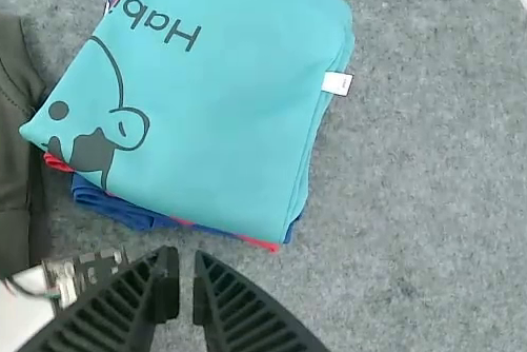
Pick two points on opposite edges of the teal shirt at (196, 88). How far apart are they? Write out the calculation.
Real span ≈ 13.5 cm
Endpoints: (89, 37), (312, 144)
Span in the image = √((312 - 89)² + (144 - 37)²) = 247 px
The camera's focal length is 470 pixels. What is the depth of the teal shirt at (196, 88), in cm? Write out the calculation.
Distance = focal length × real span / span in the image = 470 × 13.5 / 247 = 25.7 cm
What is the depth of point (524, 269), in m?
0.372
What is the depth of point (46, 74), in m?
0.297
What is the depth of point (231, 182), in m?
0.244
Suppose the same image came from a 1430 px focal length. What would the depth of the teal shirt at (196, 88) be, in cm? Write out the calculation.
Distance = focal length × real span / span in the image = 1430 × 13.5 / 247 = 78.2 cm
